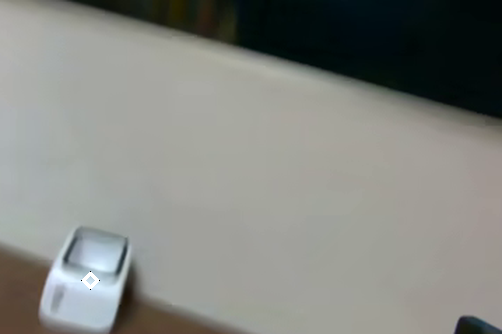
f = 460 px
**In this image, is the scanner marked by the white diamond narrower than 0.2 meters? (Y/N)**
Y

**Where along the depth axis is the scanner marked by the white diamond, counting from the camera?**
It's about 0.534 meters away.

